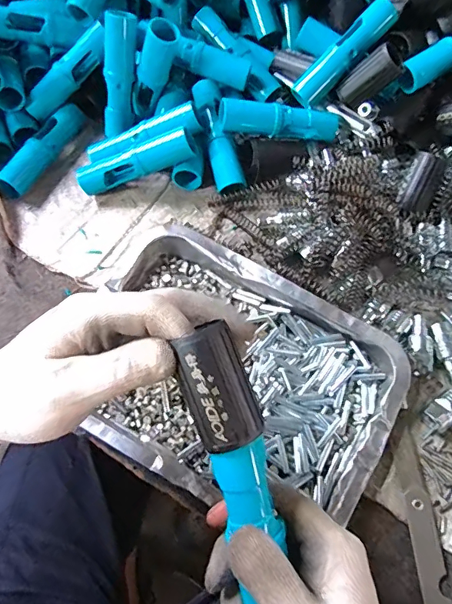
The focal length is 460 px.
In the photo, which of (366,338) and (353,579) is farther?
(366,338)

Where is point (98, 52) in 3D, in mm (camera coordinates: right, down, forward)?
(-135, -264, 485)

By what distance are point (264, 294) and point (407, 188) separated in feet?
0.59

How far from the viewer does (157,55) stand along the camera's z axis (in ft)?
1.46

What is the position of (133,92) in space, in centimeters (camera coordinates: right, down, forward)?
(-9.9, -22.5, 49.2)

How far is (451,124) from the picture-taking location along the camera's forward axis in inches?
17.90

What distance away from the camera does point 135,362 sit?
229mm

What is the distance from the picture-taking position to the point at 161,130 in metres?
0.46

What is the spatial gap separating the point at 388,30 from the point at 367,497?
44.0cm

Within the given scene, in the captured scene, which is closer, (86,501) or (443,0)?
(443,0)

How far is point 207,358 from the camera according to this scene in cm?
22.2

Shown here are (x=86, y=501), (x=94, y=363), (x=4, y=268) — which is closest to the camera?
(x=94, y=363)

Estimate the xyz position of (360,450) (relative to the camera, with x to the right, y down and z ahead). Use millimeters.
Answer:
(102, 112, 346)

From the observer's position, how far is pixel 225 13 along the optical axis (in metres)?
0.54

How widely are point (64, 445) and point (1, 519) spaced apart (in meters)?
0.10

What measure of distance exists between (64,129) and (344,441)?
0.43 meters

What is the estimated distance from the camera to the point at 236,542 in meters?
0.22

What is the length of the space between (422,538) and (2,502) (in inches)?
17.66

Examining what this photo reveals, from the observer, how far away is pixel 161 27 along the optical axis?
42.8cm

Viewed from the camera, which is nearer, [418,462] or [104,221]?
[418,462]

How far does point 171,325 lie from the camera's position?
0.23 m

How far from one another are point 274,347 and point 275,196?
0.17 m

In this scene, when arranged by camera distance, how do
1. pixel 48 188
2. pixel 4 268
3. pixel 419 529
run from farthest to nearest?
1. pixel 48 188
2. pixel 4 268
3. pixel 419 529
